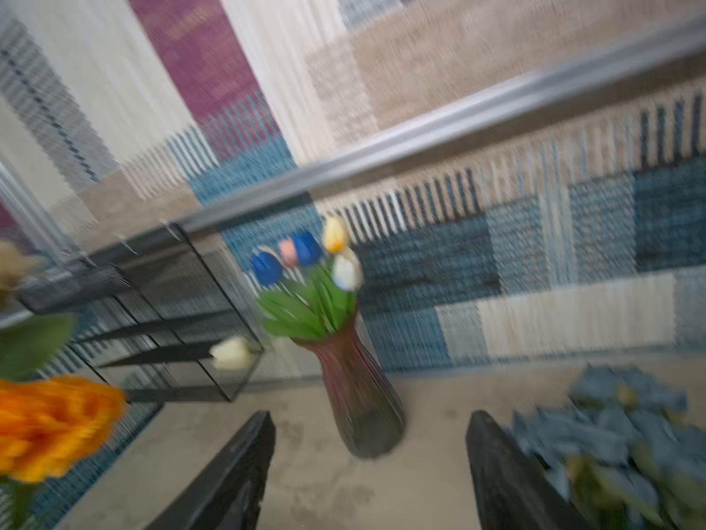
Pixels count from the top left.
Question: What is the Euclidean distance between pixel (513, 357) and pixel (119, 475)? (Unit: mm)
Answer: ~807 mm

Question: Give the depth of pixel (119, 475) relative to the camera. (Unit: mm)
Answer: It's 643 mm away.

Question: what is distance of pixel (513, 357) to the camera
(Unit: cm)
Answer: Maybe 50.5 cm.

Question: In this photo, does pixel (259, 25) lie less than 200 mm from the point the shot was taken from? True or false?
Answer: False.

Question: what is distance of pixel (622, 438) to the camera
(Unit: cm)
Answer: About 24.1 cm.

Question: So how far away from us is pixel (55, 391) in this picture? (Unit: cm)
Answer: About 16.9 cm from the camera.

